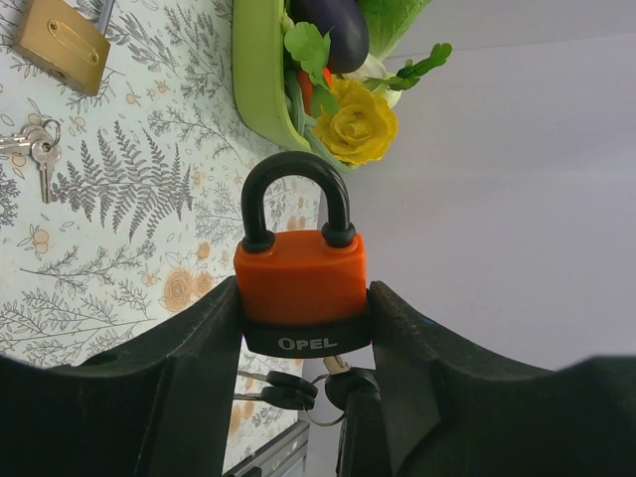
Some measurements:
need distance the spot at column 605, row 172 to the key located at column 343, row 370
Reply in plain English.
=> 67.4 cm or so.
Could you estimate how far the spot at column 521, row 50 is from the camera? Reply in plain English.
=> Looks like 69.0 cm.
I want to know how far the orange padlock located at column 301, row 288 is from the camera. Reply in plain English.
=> About 12.5 cm.
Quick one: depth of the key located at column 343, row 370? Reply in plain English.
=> About 16.1 cm.
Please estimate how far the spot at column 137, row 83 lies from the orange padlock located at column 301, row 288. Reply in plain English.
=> I'd say 30.2 cm.
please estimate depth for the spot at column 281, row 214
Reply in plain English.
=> Somewhere near 61.2 cm.
